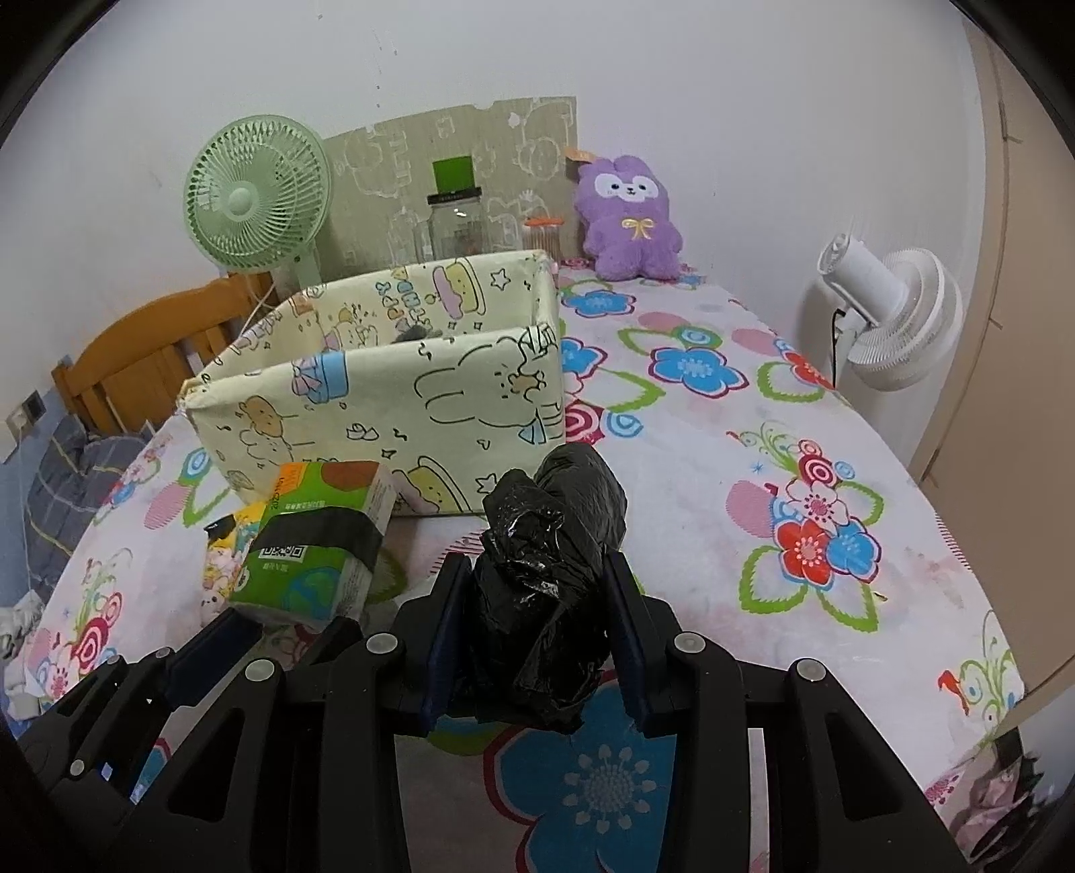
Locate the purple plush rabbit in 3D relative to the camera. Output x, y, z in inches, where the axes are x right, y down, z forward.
(4.6, -13.4, 18.4)
